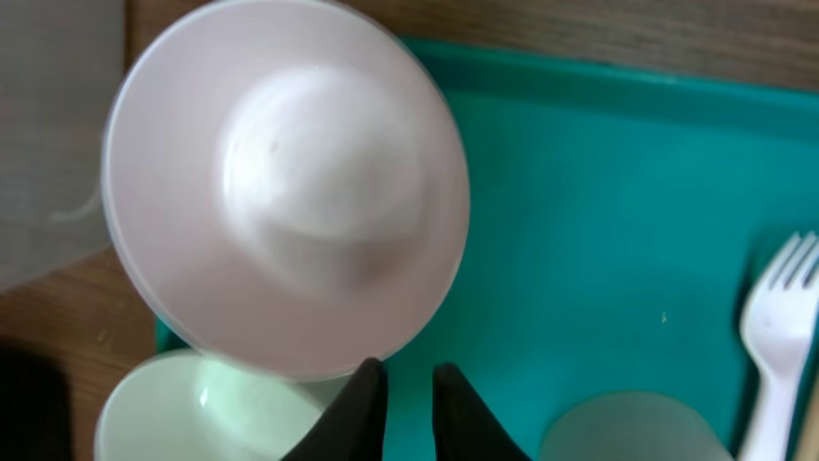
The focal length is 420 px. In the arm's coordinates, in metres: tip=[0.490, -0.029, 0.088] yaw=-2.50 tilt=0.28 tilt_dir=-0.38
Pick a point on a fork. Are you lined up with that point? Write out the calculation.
Fork: pixel (777, 320)
Going straight down, the gripper lands at: (430, 295)
Gap right in the picture ≈ 0.129 m
Gap up in the picture ≈ -0.010 m
Picture right, in the arm's axes = (cos(yaw), sin(yaw)) = (cos(-2.50), sin(-2.50)) = (-0.801, -0.598)
Picture up, in the arm's axes = (-sin(yaw), cos(yaw)) = (0.598, -0.801)
Move = gap right × picture right + gap up × picture up = 0.129 × (-0.801, -0.598) + (-0.010) × (0.598, -0.801) = (-0.109, -0.069) m
Target = tip + move = (0.490, -0.029) + (-0.109, -0.069) = (0.381, -0.098) m
Length of the move = √((-0.109)² + (-0.069)²) = 0.129 m
Lined up (within 0.02 m)? 0.129 ≥ 0.02, so no
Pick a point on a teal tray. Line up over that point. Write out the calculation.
Teal tray: pixel (644, 170)
Going straight down, the gripper lands at: (430, 295)
Gap right in the picture ≈ 0.077 m
Gap up in the picture ≈ 0.044 m
Picture right, in the arm's axes = (cos(yaw), sin(yaw)) = (cos(-2.50), sin(-2.50)) = (-0.801, -0.598)
Picture up, in the arm's axes = (-sin(yaw), cos(yaw)) = (0.598, -0.801)
Move = gap right × picture right + gap up × picture up = 0.077 × (-0.801, -0.598) + 0.044 × (0.598, -0.801) = (-0.035, -0.081) m
Target = tip + move = (0.490, -0.029) + (-0.035, -0.081) = (0.455, -0.110) m
Length of the move = √((-0.035)² + (-0.081)²) = 0.088 m
Already lined up (within 0.02 m)? 0.088 ≥ 0.02, so no
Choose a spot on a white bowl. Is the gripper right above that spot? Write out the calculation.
White bowl: pixel (286, 183)
Going straight down, the gripper lands at: (430, 295)
Gap right in the picture ≈ -0.065 m
Gap up in the picture ≈ 0.035 m
Picture right, in the arm's axes = (cos(yaw), sin(yaw)) = (cos(-2.50), sin(-2.50)) = (-0.801, -0.598)
Picture up, in the arm's axes = (-sin(yaw), cos(yaw)) = (0.598, -0.801)
Move = gap right × picture right + gap up × picture up = -0.065 × (-0.801, -0.598) + 0.035 × (0.598, -0.801) = (0.073, 0.011) m
Target = tip + move = (0.490, -0.029) + (0.073, 0.011) = (0.563, -0.018) m
Length of the move = √(0.073² + 0.011²) = 0.074 m
Lined up (within 0.02 m)? 0.074 ≥ 0.02, so no
